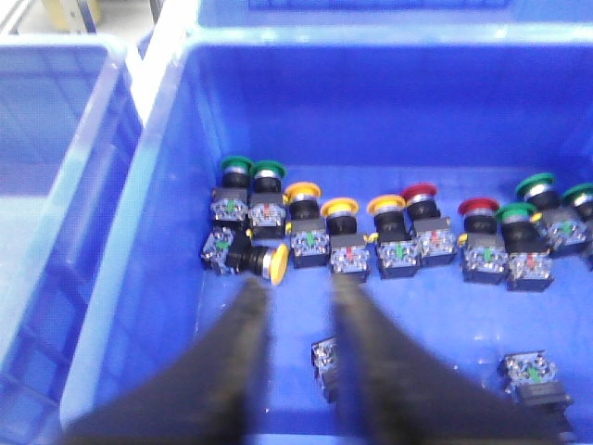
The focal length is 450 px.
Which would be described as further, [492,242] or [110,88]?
[492,242]

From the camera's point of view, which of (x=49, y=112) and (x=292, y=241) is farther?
(x=49, y=112)

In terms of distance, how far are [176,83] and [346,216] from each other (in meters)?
0.20

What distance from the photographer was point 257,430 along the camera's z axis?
98 millimetres

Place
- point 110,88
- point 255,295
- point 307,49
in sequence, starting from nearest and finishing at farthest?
point 255,295, point 110,88, point 307,49

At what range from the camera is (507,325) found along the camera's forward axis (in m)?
0.40

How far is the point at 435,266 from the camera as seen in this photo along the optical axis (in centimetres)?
43.6

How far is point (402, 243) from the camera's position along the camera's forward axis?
42.4cm

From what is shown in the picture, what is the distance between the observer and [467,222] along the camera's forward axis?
442 millimetres

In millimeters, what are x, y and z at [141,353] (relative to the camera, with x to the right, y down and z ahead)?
(-97, 94, 285)

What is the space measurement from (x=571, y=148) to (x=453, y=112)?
14.1 centimetres

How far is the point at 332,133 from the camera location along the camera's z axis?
0.47 metres

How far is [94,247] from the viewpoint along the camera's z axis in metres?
0.32

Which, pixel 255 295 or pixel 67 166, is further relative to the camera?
pixel 67 166

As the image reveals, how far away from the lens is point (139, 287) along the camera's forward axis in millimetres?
283

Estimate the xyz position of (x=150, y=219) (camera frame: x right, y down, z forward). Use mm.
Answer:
(-97, 11, 301)

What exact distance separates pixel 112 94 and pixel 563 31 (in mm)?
376

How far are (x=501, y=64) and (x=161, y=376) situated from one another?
0.41 m

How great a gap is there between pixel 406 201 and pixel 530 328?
0.16m

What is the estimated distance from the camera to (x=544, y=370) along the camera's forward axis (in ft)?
1.14

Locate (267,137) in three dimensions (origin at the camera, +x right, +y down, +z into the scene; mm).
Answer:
(-31, -67, 474)

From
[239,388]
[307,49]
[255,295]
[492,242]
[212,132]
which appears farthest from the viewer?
[212,132]

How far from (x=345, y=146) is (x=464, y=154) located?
5.04 inches
